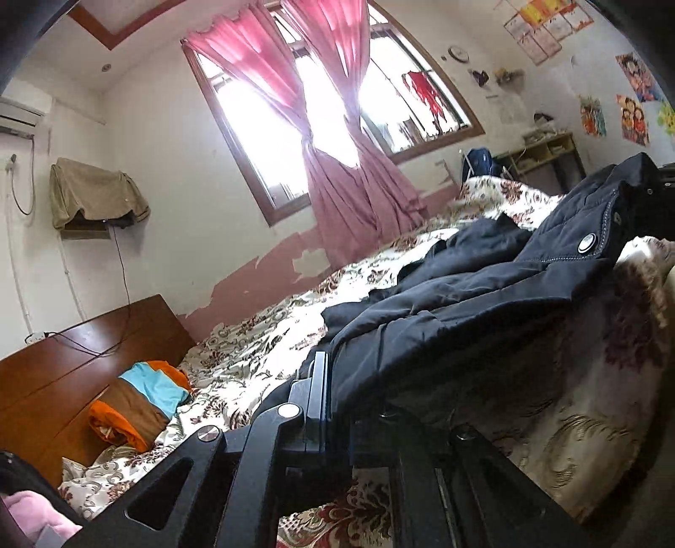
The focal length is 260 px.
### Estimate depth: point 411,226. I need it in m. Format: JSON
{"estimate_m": 1.51}

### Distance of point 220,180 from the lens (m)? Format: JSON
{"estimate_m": 1.46}

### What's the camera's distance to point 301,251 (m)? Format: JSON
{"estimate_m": 1.58}

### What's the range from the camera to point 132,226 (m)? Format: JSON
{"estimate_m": 1.43}

